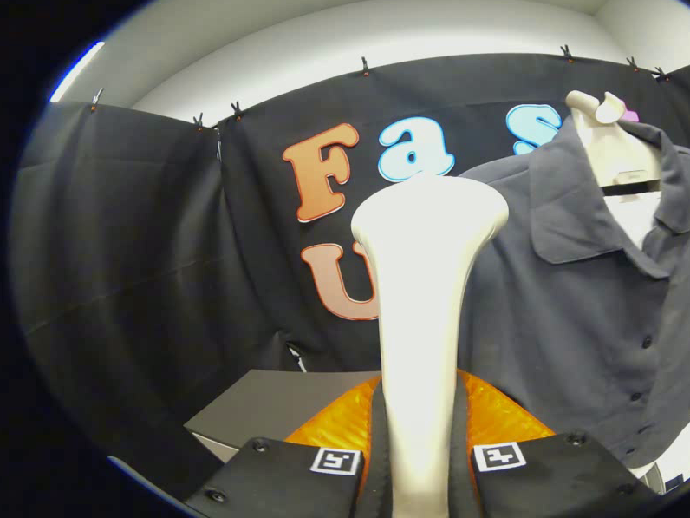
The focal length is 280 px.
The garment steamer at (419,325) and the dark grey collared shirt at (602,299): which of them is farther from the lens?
dark grey collared shirt
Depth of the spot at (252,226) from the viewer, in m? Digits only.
1.053
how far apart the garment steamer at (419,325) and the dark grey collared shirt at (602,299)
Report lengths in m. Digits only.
0.222
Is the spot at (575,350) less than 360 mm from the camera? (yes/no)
Yes
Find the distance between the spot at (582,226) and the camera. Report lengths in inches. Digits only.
7.4
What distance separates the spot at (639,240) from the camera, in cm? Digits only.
16.1
